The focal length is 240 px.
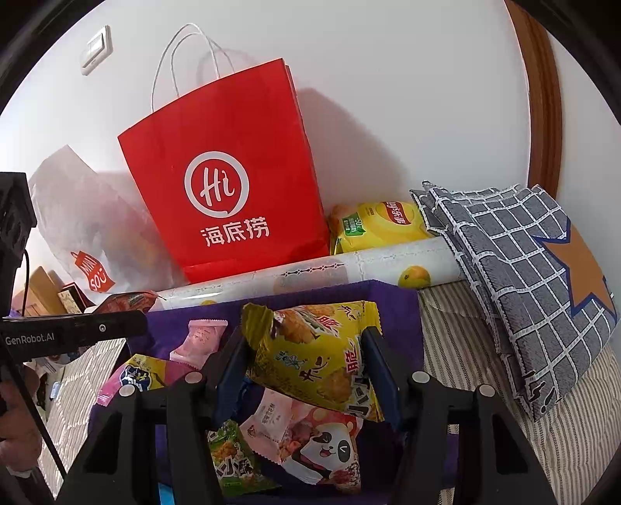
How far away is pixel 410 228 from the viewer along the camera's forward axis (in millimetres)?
308

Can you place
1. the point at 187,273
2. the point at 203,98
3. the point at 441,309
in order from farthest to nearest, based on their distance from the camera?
the point at 187,273 → the point at 441,309 → the point at 203,98

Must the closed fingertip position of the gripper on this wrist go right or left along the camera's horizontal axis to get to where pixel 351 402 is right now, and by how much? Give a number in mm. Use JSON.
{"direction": "right", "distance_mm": 20}

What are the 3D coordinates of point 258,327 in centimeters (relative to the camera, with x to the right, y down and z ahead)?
(-2.1, 2.6, 10.3)

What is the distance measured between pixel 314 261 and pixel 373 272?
0.223ft

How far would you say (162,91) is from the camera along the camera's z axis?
24.9 cm

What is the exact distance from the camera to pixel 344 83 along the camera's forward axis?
0.263 meters

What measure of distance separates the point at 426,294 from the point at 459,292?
4.5 centimetres

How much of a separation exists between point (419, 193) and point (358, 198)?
0.338 feet

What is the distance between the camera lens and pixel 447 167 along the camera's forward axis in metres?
0.331

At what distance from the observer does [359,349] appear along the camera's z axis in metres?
0.104

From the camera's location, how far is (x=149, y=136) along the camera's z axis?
0.675ft

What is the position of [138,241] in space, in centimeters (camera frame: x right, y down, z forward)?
(-26.4, -4.4, 30.9)

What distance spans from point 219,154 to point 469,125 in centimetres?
39.1

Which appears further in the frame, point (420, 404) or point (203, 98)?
point (203, 98)

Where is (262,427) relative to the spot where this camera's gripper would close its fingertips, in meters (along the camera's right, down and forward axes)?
(-0.036, 0.091, 0.031)

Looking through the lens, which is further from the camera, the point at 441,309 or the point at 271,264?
the point at 271,264

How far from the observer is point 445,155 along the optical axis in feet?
1.045

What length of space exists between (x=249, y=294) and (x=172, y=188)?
0.540ft

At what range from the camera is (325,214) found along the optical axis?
38.4 cm

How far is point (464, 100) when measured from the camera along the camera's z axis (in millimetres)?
250

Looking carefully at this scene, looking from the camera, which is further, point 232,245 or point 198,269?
point 198,269

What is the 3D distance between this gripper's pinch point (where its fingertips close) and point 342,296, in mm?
128

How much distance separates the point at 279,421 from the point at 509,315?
215 millimetres

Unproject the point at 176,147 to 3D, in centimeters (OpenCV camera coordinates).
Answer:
(-14.9, -14.0, 22.0)

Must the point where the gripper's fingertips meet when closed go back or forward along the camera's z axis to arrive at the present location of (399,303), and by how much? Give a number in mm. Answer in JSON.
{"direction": "forward", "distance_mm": 95}

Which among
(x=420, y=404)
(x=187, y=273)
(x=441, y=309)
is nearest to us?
(x=420, y=404)
